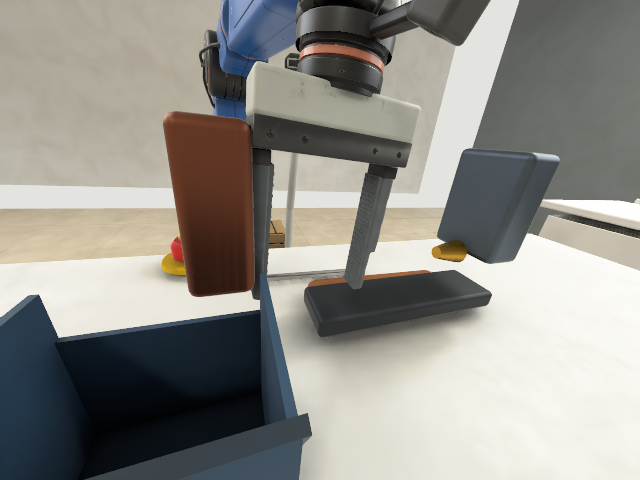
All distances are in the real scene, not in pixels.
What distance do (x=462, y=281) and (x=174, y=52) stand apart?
15.690 feet

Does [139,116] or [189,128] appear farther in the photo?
[139,116]

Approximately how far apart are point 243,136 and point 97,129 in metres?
4.95

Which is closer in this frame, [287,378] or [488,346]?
[287,378]

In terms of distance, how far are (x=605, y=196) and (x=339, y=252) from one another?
381.0 centimetres

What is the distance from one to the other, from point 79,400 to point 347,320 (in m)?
0.21

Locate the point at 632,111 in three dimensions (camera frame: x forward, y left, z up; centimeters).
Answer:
(240.0, -320.0, 131.6)

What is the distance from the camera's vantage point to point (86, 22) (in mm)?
3055

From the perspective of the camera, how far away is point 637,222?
111.0 centimetres

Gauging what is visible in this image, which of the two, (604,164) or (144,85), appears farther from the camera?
(144,85)

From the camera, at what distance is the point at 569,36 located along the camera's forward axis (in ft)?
9.24

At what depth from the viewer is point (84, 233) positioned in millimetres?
2202

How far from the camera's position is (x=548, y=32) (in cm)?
300.1

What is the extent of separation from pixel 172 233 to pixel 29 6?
3.49 metres

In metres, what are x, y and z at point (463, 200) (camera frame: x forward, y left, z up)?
(0.308, -0.189, 0.052)

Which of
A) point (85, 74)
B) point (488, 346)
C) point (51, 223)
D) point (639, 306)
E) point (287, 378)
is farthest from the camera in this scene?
point (85, 74)

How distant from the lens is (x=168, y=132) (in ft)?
0.44

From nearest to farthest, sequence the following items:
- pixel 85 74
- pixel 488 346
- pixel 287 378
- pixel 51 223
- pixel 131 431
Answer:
pixel 287 378 → pixel 131 431 → pixel 488 346 → pixel 51 223 → pixel 85 74

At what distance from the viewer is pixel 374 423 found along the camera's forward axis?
0.20 metres

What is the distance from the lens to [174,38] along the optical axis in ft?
11.07

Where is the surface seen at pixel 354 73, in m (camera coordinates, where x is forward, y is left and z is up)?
(0.149, -0.022, 0.106)

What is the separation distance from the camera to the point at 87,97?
3.33 meters

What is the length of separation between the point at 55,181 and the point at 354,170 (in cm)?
504.7
